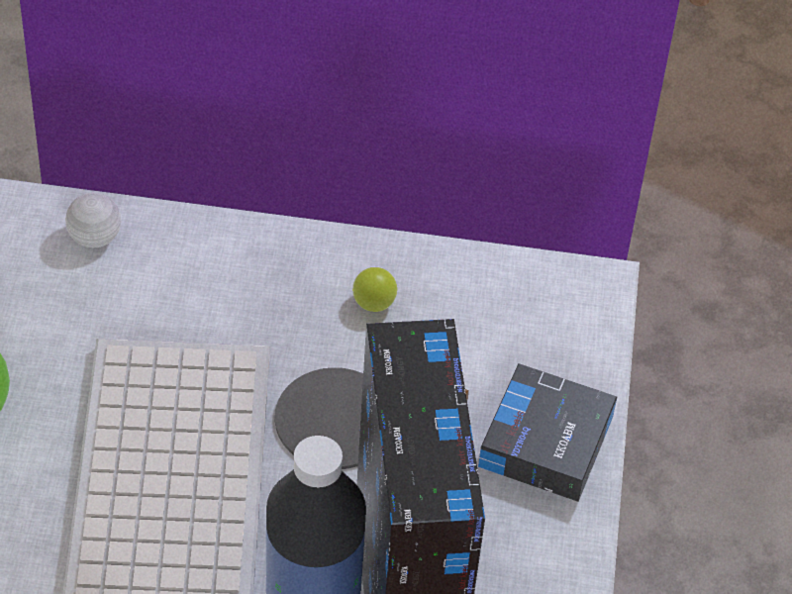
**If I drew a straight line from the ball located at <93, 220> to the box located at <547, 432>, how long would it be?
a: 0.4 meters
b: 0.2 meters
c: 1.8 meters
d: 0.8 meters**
a

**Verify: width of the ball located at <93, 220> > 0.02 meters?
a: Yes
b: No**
a

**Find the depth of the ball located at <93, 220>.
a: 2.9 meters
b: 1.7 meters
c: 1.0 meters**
b

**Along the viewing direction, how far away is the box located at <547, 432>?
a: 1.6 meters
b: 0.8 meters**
a

